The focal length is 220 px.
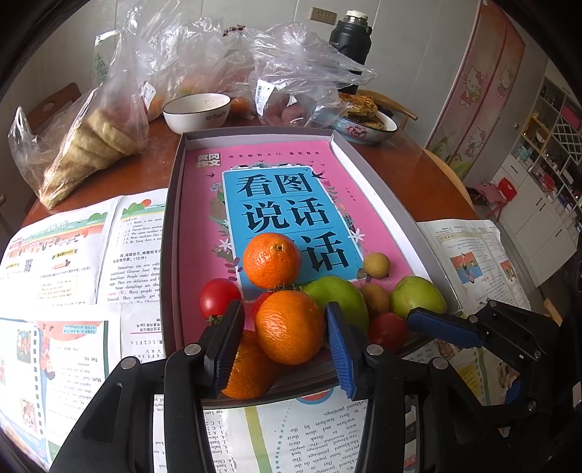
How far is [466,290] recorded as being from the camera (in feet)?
0.699

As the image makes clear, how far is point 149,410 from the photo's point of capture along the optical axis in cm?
5.4

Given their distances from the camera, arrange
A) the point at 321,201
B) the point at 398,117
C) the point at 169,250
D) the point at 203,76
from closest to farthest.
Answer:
the point at 169,250 < the point at 321,201 < the point at 203,76 < the point at 398,117

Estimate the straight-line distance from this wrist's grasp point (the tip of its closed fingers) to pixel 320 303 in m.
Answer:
0.021

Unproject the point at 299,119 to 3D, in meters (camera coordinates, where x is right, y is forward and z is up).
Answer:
(0.021, 0.340, 0.220)

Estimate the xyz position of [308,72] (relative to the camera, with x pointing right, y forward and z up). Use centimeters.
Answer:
(3.4, 27.2, 27.7)

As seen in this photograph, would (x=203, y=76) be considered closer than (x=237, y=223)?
No

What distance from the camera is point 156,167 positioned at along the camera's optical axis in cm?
26.3

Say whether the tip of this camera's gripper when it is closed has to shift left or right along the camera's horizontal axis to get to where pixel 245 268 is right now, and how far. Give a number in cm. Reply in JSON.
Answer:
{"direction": "left", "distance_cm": 2.9}

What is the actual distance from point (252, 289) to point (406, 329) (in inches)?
4.58

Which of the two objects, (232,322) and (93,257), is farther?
(93,257)

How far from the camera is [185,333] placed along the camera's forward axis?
140 millimetres

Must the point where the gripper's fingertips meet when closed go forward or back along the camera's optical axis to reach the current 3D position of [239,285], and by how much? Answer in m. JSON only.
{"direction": "forward", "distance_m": 0.040}

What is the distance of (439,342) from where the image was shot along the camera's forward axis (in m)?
0.169

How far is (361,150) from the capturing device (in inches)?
14.48

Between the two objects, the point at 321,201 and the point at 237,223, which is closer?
the point at 237,223

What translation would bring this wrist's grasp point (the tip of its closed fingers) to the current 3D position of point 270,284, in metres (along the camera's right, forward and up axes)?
(-0.011, 0.021, 0.010)

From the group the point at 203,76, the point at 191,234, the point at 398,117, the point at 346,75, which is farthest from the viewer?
the point at 398,117

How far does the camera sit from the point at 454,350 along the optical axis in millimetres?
164

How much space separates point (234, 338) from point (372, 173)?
0.799ft

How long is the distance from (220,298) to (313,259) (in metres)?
0.090

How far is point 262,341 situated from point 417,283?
12.5cm

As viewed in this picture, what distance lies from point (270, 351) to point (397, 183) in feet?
1.085

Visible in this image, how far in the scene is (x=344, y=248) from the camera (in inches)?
8.15

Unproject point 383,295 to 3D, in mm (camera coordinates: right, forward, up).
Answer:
(73, 156, -36)

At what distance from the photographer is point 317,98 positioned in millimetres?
299

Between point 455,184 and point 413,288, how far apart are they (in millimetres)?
470
